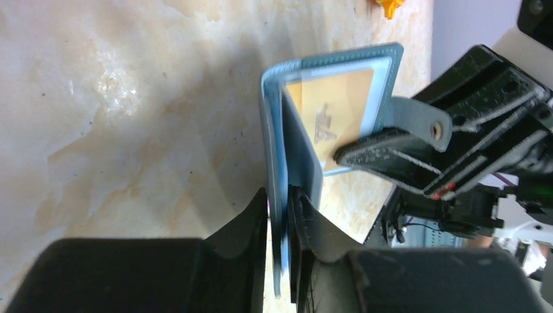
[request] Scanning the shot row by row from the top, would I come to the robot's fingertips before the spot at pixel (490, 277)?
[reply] Yes.
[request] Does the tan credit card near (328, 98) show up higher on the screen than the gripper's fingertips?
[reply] Yes.
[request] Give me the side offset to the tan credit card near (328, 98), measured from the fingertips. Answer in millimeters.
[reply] With respect to the gripper tips, the lateral displacement of the tan credit card near (328, 98) is 27 millimeters right.
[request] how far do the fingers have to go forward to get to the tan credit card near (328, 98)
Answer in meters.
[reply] The fingertips would draw level with the tan credit card near (328, 98) after a forward move of 0.049 meters.
